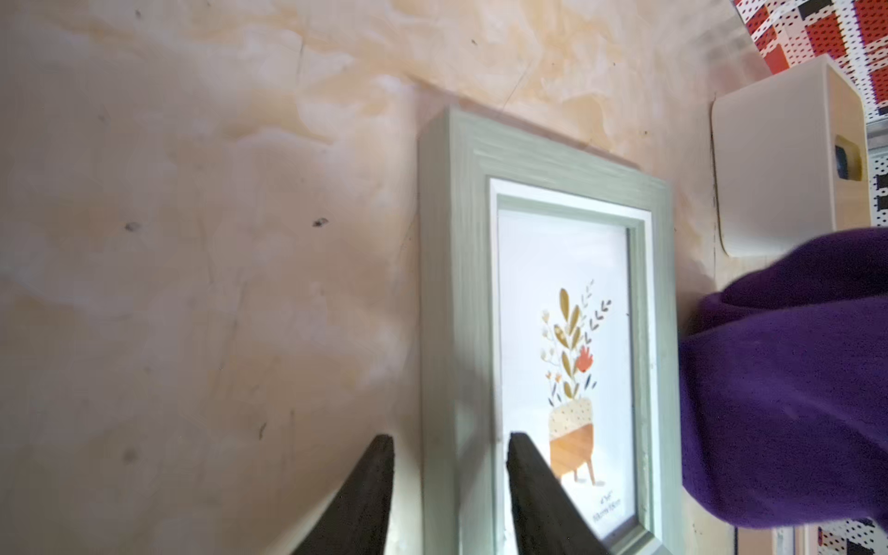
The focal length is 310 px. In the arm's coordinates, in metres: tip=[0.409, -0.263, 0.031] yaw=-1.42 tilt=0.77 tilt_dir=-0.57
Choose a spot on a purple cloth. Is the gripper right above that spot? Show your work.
Purple cloth: pixel (784, 355)
Where the gripper would land: (446, 449)
Offset right in the image ≈ 0.173 m
Offset up in the image ≈ 0.016 m
Image right, in the arm's axes = (cos(yaw), sin(yaw)) = (cos(-1.42), sin(-1.42)) = (0.150, -0.989)
Image up, in the arm's axes = (-sin(yaw), cos(yaw)) = (0.989, 0.150)
Move = offset right × image right + offset up × image up = 0.173 × (0.150, -0.989) + 0.016 × (0.989, 0.150) = (0.042, -0.169) m
Target = tip + move = (0.409, -0.263) + (0.042, -0.169) = (0.451, -0.432) m
Length of the move = √(0.042² + (-0.169)²) = 0.174 m
Lined up (within 0.02 m)? 0.174 ≥ 0.02, so no
